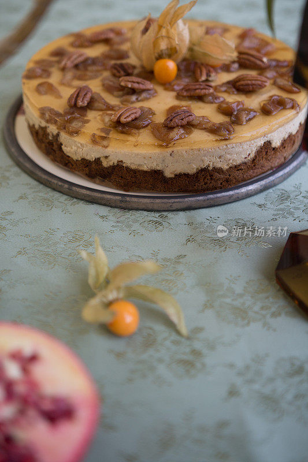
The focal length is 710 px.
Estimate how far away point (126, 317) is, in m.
0.42
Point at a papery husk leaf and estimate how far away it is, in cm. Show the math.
Location: (159, 301)
Opposite edges: (128, 286), (188, 332)
Span in the image = sqrt((188 - 128)^2 + (332 - 286)^2) = 76 px
Real span ≈ 4.5 cm
Depth = focal length * real span / span in the image = 710 * 4.5 / 76 = 42.0 cm
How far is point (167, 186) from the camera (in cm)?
50.2
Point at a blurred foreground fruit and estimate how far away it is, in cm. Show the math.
Location: (123, 318)
Opposite edges: (123, 336), (124, 300)
Span in the image = sqrt((124 - 123)^2 + (336 - 300)^2) = 36 px
Real span ≈ 2.1 cm
Depth = focal length * real span / span in the image = 710 * 2.1 / 36 = 41.4 cm
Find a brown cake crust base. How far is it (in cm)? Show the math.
Location: (180, 179)
Opposite edges: (39, 147), (281, 163)
Span in the image = sqrt((281 - 39)^2 + (163 - 147)^2) = 243 px
Real span ≈ 17.3 cm
Depth = focal length * real span / span in the image = 710 * 17.3 / 243 = 50.5 cm
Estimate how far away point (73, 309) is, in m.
0.43
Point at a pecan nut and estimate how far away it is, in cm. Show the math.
Location: (249, 82)
Opposite edges: (233, 83), (268, 81)
Span in the image = sqrt((268 - 233)^2 + (83 - 81)^2) = 35 px
Real span ≈ 2.6 cm
Depth = focal length * real span / span in the image = 710 * 2.6 / 35 = 52.7 cm
